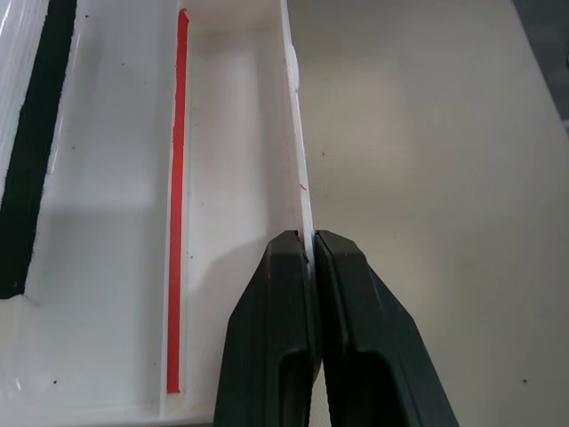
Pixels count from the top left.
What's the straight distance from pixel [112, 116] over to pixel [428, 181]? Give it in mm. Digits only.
118
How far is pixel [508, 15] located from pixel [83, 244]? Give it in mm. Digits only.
208
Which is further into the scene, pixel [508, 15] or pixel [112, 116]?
pixel [508, 15]
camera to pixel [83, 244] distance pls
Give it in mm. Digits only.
110
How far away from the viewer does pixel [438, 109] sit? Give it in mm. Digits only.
144
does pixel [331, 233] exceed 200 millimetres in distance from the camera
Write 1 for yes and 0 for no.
0
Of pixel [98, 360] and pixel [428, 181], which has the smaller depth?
pixel [98, 360]
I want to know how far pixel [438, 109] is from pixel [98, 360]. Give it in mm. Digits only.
151
